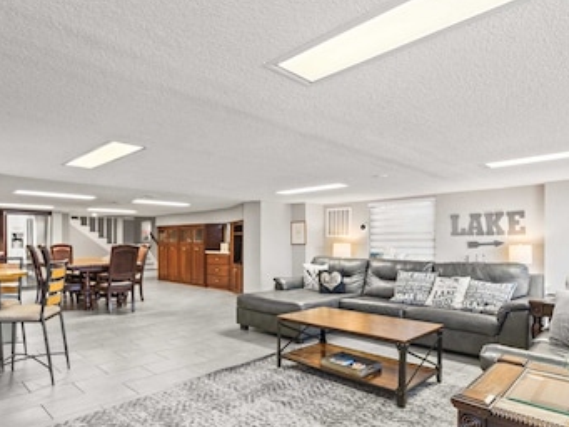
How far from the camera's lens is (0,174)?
4697 mm

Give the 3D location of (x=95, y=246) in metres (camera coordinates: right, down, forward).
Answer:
(-6.03, 1.08, 11.87)

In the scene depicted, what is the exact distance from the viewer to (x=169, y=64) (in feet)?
6.15

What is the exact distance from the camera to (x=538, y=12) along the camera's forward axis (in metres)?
1.54

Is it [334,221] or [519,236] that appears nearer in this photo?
[519,236]

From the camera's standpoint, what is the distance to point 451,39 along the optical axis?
1.72m

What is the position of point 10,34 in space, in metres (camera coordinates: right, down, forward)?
(-1.11, -0.72, 1.56)

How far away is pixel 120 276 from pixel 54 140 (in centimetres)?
419

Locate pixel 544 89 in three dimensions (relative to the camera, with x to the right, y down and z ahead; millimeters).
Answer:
(1426, -673, 2290)

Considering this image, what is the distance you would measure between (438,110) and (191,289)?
8303mm

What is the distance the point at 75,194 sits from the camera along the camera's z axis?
6997 mm

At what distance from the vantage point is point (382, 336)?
3.16 m

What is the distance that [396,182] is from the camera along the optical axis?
5698 mm

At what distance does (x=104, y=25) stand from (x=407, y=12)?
1.17 m

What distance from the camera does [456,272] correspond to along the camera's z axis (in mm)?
5040

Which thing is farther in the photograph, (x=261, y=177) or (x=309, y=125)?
(x=261, y=177)

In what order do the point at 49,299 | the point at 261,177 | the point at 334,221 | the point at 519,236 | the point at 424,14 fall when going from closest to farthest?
the point at 424,14 → the point at 49,299 → the point at 261,177 → the point at 519,236 → the point at 334,221

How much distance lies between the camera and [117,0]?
54.1 inches

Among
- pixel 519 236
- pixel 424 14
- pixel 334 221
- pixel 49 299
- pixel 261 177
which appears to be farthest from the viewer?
pixel 334 221

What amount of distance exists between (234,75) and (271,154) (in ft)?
5.91

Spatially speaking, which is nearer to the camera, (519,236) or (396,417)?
(396,417)

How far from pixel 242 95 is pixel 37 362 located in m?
3.42

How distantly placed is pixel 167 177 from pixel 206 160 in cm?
122
